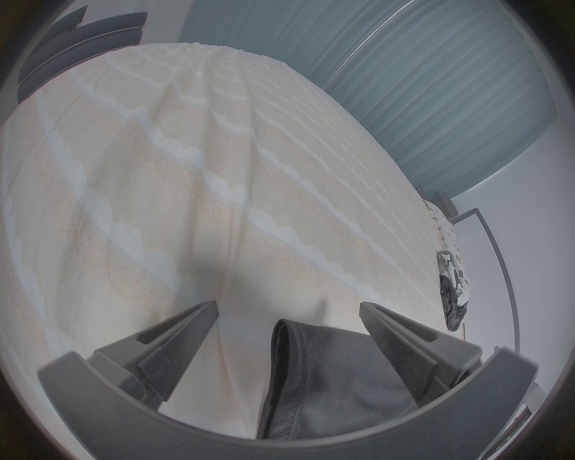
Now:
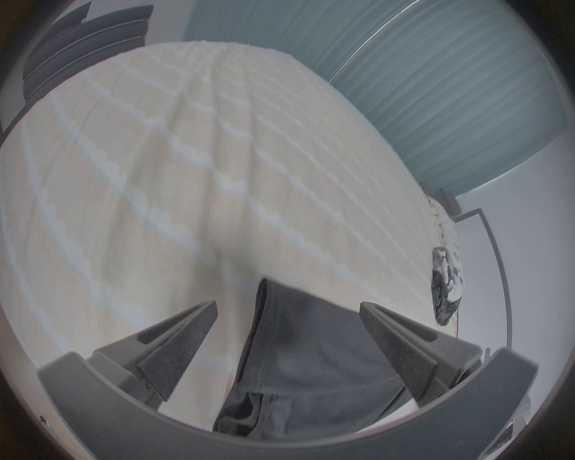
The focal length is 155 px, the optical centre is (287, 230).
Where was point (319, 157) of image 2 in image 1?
[327, 160]
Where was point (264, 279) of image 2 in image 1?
[282, 323]
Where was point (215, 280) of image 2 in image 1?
[212, 329]
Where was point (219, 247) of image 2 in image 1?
[214, 280]
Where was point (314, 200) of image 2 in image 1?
[329, 209]
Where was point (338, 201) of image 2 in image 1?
[353, 208]
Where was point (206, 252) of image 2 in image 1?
[196, 289]
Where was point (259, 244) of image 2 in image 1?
[270, 271]
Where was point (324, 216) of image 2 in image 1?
[341, 227]
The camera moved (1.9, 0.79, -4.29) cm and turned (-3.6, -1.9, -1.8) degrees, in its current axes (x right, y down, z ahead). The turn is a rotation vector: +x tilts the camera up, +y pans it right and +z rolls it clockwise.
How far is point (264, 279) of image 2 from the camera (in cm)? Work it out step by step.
In image 1: (282, 323)
Lens distortion: too large to triangulate
Depth: about 14.5 cm
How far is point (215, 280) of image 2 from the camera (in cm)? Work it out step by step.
In image 1: (212, 329)
Lens distortion: too large to triangulate
Depth: about 12.3 cm
